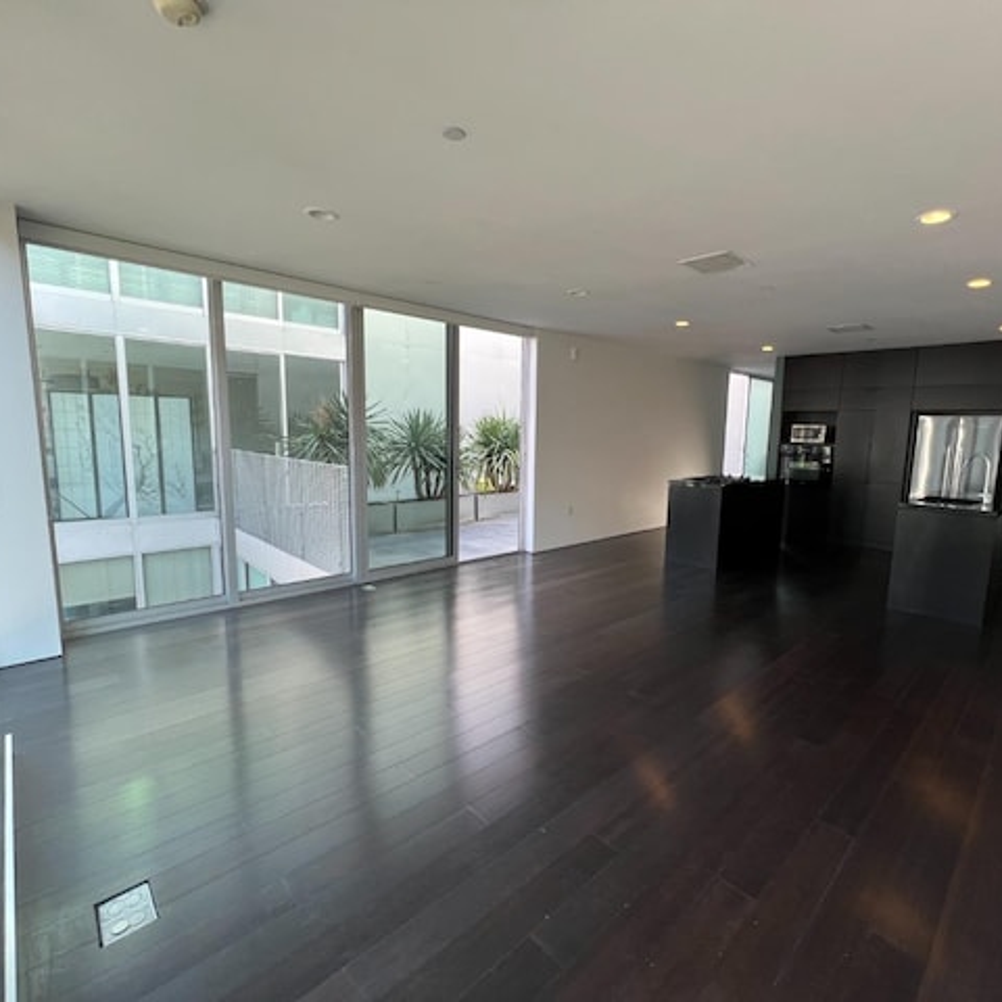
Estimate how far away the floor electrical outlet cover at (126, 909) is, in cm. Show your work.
Endpoints: (96, 928), (154, 898)
Physical span ≈ 19.9 cm
Span in the image = √((154 − 96)² + (928 − 898)²) = 65 px
Focal length ≈ 580 px
Distance = focal length × physical span ÷ span in the image = 580 × 19.9 ÷ 65 = 177.6 cm
